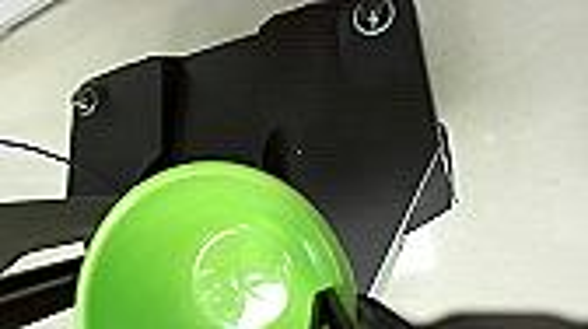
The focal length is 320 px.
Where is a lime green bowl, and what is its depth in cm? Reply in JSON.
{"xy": [215, 253], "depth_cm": 17.7}
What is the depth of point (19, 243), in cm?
20.6
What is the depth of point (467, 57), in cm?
64.3
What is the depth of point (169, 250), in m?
0.170
